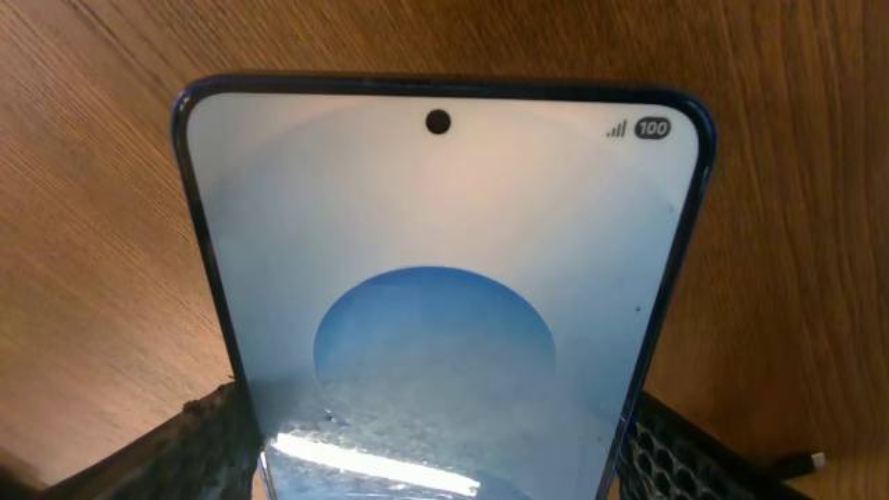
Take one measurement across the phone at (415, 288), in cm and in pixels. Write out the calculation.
True size ~ 7.2 cm
Edge pixels: (211, 285), (670, 293)
Apparent size = sqrt((670 - 211)**2 + (293 - 285)**2) = 459 px
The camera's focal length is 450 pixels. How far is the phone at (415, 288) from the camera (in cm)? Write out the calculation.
Depth = focal length * true size / apparent size = 450 * 7.2 / 459 = 7.1 cm
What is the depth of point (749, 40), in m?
0.130
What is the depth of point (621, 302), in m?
0.070
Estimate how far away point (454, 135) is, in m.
0.061
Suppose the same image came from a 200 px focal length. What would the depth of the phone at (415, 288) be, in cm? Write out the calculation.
Depth = focal length * true size / apparent size = 200 * 7.2 / 459 = 3.1 cm
